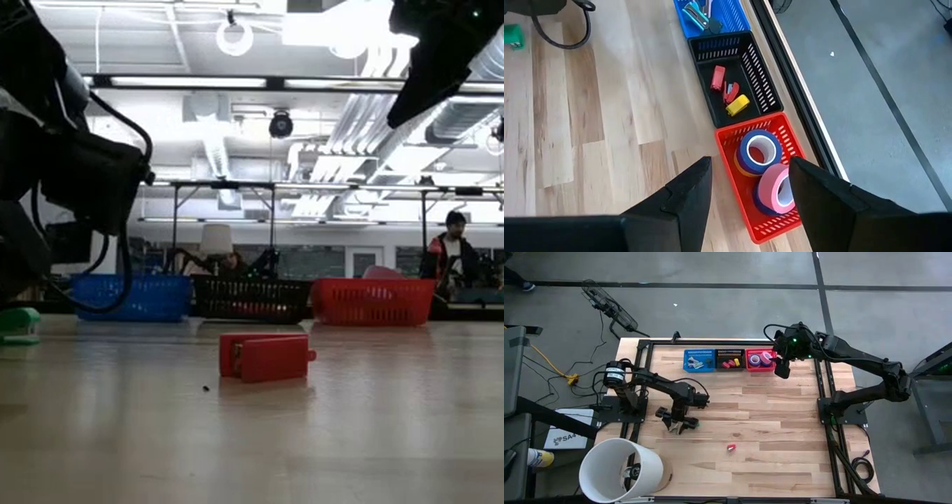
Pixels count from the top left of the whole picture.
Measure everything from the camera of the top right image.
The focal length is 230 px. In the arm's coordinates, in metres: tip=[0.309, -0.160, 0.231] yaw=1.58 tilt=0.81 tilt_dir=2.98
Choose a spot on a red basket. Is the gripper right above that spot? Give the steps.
Red basket: at (769, 226)
Spot straight below the gripper: (708, 207)
Offset right in the image ≈ 0.082 m
Offset up in the image ≈ -0.025 m
Image right, in the arm's axes = (cos(yaw), sin(yaw)) = (cos(1.58), sin(1.58)) = (-0.009, 1.000)
Image up, in the arm's axes = (-sin(yaw), cos(yaw)) = (-1.000, -0.009)
Move = offset right × image right + offset up × image up = 0.082 × (-0.009, 1.000) + (-0.025) × (-1.000, -0.009) = (0.024, 0.082) m
New position = tip + move = (0.309, -0.160) + (0.024, 0.082) = (0.333, -0.078) m
Distance to move = √(0.024² + 0.082²) = 0.085 m
Lined up (within 0.02 m)? 0.085 ≥ 0.02, so no
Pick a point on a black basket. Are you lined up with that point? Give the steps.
Black basket: at (752, 70)
Spot straight below the gripper: (708, 207)
Offset right in the image ≈ 0.064 m
Offset up in the image ≈ 0.226 m
Image right, in the arm's axes = (cos(yaw), sin(yaw)) = (cos(1.58), sin(1.58)) = (-0.009, 1.000)
Image up, in the arm's axes = (-sin(yaw), cos(yaw)) = (-1.000, -0.009)
Move = offset right × image right + offset up × image up = 0.064 × (-0.009, 1.000) + 0.226 × (-1.000, -0.009) = (-0.227, 0.062) m
New position = tip + move = (0.309, -0.160) + (-0.227, 0.062) = (0.082, -0.098) m
Distance to move = √((-0.227)² + 0.062²) = 0.235 m
Lined up (within 0.02 m)? 0.235 ≥ 0.02, so no
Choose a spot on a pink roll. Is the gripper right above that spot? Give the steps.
Pink roll: at (778, 190)
Spot straight below the gripper: (708, 207)
Offset right in the image ≈ 0.087 m
Offset up in the image ≈ 0.018 m
Image right, in the arm's axes = (cos(yaw), sin(yaw)) = (cos(1.58), sin(1.58)) = (-0.009, 1.000)
Image up, in the arm's axes = (-sin(yaw), cos(yaw)) = (-1.000, -0.009)
Move = offset right × image right + offset up × image up = 0.087 × (-0.009, 1.000) + 0.018 × (-1.000, -0.009) = (-0.019, 0.087) m
New position = tip + move = (0.309, -0.160) + (-0.019, 0.087) = (0.290, -0.073) m
Distance to move = √((-0.019)² + 0.087²) = 0.089 m
Lined up (within 0.02 m)? 0.089 ≥ 0.02, so no
